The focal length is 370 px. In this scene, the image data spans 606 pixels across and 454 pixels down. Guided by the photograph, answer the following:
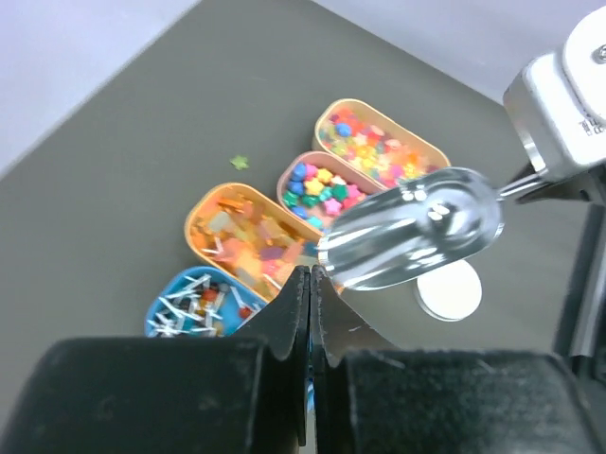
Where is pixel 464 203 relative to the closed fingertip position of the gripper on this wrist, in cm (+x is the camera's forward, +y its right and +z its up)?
(8.7, 10.0, 3.5)

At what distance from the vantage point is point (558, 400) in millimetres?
31

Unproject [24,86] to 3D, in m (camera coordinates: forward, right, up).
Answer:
(0.418, -0.324, 0.161)

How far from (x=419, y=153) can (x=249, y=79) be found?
276 mm

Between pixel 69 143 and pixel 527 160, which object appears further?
pixel 527 160

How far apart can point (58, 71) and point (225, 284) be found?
332 mm

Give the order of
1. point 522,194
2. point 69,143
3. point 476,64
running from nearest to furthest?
1. point 522,194
2. point 69,143
3. point 476,64

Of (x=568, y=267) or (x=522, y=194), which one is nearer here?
(x=522, y=194)

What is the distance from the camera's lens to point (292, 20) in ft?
2.021

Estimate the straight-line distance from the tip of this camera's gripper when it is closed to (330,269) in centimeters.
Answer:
9.4

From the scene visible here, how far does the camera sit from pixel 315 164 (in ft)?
1.609

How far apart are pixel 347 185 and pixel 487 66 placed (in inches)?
14.15

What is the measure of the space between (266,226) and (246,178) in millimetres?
84

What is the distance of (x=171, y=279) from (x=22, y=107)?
26.8 centimetres

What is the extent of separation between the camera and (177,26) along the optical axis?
0.573 meters

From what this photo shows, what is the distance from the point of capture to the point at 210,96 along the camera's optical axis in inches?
21.06

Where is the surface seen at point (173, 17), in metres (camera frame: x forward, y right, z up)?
(0.571, -0.209, 0.328)

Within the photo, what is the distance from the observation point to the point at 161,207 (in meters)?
0.462

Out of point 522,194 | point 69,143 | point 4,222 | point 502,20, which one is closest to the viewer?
point 522,194

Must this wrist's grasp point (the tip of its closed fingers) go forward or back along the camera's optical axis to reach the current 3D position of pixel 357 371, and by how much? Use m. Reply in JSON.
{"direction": "back", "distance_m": 0.117}

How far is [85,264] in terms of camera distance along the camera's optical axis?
0.424 metres

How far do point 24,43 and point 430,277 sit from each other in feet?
1.761

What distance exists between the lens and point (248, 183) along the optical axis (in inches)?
19.38

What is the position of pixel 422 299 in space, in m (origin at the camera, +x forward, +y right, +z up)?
(0.463, 0.144, -0.090)

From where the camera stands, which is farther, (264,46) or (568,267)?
(264,46)

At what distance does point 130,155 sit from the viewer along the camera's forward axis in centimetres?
48.2

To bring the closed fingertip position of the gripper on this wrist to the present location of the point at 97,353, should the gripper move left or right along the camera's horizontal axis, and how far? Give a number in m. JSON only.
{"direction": "left", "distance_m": 0.020}
